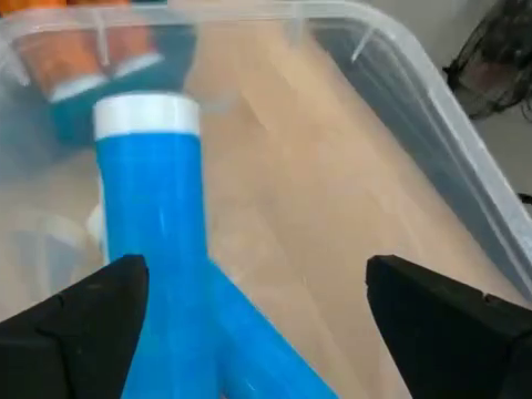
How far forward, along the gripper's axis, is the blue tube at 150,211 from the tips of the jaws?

It's 1.3in.

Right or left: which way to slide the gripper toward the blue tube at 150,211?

Left!

